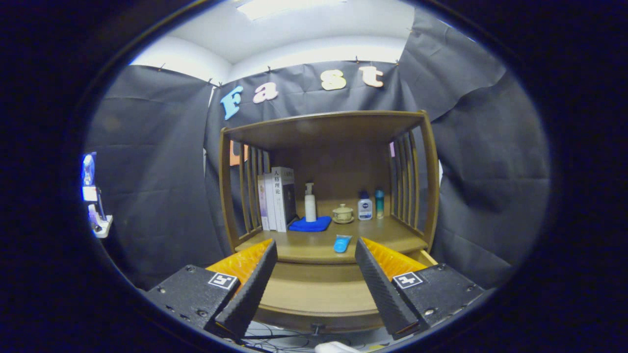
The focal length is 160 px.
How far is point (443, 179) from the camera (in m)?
0.79
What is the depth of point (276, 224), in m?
0.55
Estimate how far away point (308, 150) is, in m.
0.71
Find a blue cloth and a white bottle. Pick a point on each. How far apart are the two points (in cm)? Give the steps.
Blue cloth: at (300, 226), depth ≈ 56.5 cm
White bottle: at (365, 204), depth ≈ 63.8 cm
Gap across the image ≈ 27.8 cm
Depth gap = 63.8 − 56.5 = 7.3 cm
Distance = √(gap across the image² + depth gap²) = √(27.8² + 7.3²) = 28.7 cm
